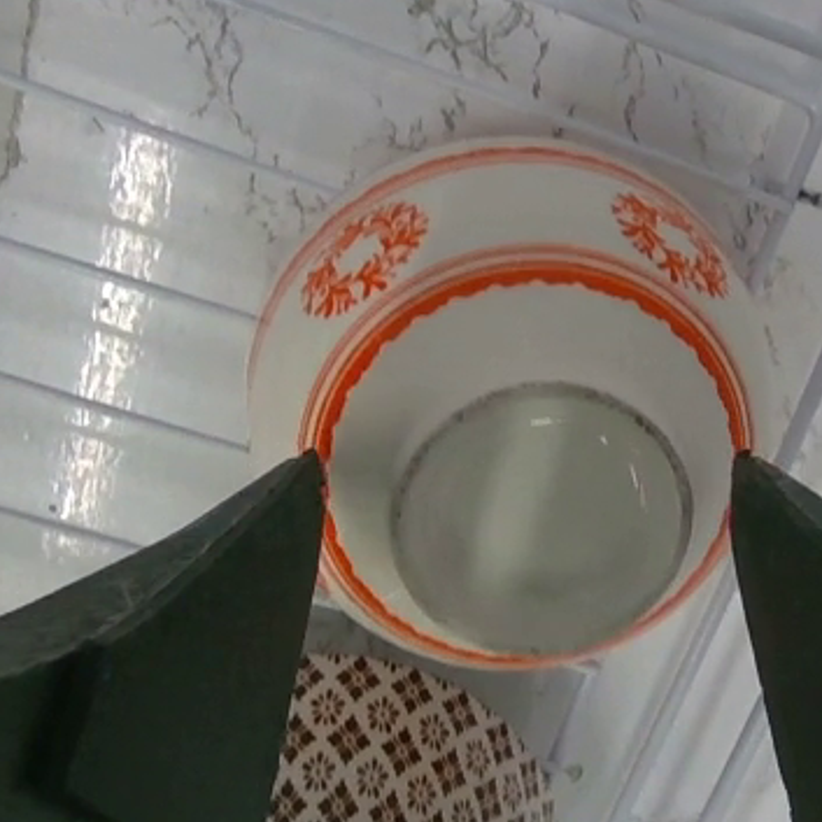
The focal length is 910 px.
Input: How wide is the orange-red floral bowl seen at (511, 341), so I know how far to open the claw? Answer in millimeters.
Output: About 82 millimeters.
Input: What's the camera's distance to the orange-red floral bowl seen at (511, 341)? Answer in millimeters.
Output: About 139 millimeters.
